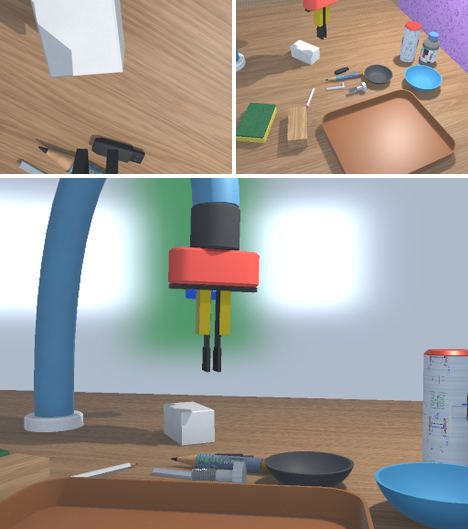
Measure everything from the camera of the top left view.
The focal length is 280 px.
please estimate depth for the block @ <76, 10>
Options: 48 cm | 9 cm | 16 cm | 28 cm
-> 16 cm
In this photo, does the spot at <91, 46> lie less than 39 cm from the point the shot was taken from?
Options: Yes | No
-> Yes
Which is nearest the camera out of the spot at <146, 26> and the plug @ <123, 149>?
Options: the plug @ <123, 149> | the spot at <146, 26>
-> the spot at <146, 26>
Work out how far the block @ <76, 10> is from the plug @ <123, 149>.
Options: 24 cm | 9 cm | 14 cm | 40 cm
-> 14 cm
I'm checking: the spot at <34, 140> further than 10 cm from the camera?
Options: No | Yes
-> Yes
